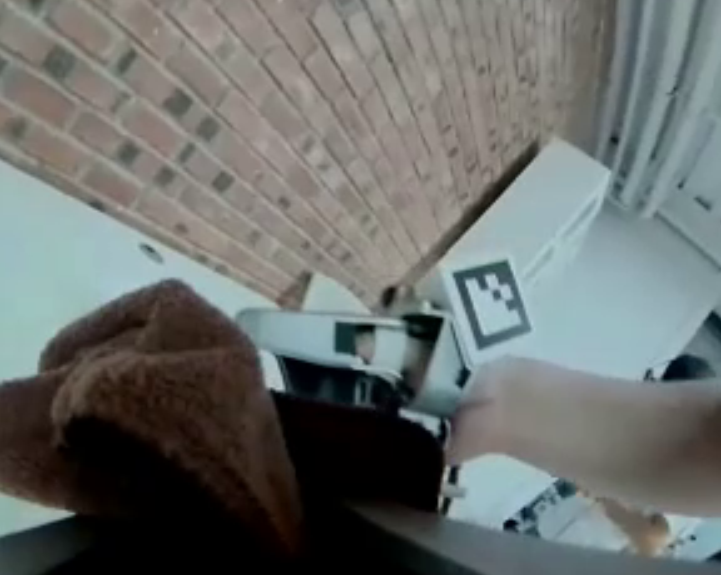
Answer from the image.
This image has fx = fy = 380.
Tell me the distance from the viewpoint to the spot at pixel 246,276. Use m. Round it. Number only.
0.94
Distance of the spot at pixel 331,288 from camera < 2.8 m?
Yes.
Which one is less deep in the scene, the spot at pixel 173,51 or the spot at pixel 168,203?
spot at pixel 173,51
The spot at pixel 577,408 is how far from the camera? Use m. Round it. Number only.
0.23
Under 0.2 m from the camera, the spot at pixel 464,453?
No.
